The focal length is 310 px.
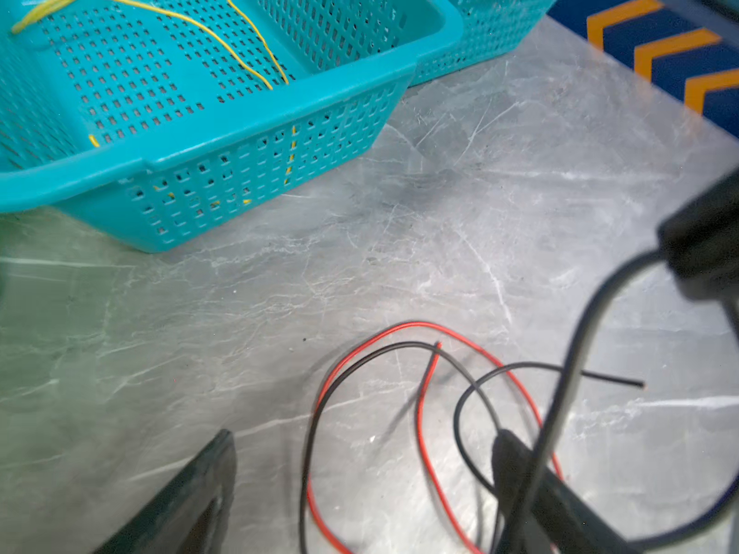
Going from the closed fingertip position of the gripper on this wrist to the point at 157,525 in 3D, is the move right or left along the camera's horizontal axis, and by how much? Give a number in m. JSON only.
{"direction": "left", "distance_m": 0.036}

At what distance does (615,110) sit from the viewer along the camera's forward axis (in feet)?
1.224

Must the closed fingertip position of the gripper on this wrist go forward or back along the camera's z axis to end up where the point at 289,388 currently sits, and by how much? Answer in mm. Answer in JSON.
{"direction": "forward", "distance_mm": 89}

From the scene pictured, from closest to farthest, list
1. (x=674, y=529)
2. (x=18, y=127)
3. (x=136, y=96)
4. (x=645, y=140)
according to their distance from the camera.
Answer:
(x=18, y=127)
(x=674, y=529)
(x=136, y=96)
(x=645, y=140)

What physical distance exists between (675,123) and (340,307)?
479 millimetres

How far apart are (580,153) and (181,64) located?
0.400m

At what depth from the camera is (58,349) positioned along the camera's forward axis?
0.172 m

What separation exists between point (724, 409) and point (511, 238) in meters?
0.188

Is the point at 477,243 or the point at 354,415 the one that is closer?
the point at 354,415

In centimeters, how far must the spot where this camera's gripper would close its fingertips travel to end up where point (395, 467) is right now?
9.8

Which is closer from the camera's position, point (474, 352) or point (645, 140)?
point (474, 352)

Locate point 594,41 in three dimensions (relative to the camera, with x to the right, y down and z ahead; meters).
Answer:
(0.352, -0.345, 0.482)

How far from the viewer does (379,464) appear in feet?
0.580

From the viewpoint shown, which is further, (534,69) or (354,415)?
(534,69)

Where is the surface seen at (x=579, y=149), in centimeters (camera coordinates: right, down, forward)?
(22.3, -12.7, 32.9)

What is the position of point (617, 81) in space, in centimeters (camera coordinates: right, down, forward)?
(32.5, -24.0, 40.4)

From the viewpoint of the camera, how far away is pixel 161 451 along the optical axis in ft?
0.530

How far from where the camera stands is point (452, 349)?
213 mm

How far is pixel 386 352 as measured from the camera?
0.667 feet

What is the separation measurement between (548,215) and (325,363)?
23.1 centimetres

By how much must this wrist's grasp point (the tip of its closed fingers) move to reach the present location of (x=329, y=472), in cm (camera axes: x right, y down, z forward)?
(-2.1, 5.1, 7.5)

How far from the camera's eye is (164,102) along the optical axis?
0.255 meters

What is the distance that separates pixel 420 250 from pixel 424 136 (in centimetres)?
12.0

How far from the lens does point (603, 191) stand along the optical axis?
30.7 centimetres

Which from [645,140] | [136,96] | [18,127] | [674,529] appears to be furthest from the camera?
[645,140]

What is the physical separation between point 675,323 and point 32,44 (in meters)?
0.574

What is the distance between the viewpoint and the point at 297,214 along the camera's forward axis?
23.4 centimetres
